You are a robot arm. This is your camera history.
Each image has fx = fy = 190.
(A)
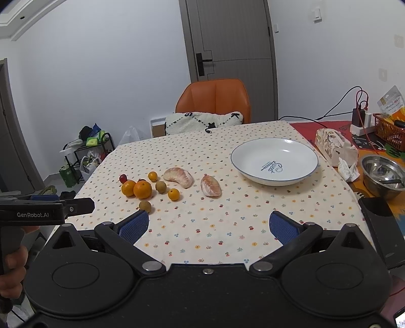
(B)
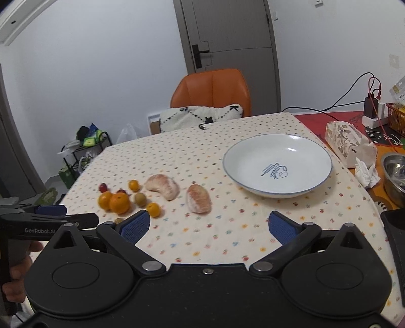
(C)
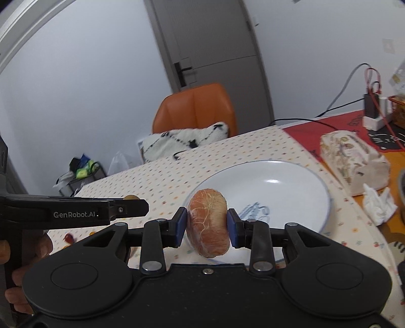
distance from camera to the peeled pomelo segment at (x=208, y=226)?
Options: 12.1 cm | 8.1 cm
12.1 cm
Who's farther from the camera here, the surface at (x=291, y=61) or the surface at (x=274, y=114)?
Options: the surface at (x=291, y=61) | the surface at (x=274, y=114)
the surface at (x=274, y=114)
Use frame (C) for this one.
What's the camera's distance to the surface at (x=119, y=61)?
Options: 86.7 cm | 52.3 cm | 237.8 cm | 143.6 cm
143.6 cm
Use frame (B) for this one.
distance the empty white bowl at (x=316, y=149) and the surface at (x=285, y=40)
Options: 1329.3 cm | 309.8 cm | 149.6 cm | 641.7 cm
149.6 cm
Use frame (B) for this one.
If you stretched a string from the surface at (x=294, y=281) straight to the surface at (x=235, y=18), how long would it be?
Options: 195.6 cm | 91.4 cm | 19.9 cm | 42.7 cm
195.6 cm
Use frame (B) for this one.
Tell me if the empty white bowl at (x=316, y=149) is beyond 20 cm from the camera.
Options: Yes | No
Yes
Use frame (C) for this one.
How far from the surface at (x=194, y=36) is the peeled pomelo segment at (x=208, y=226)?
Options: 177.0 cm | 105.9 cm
177.0 cm
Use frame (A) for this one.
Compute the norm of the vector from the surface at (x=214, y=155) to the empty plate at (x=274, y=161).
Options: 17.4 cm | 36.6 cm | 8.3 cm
17.4 cm
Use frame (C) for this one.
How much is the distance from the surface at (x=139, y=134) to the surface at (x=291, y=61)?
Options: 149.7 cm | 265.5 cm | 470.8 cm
149.7 cm
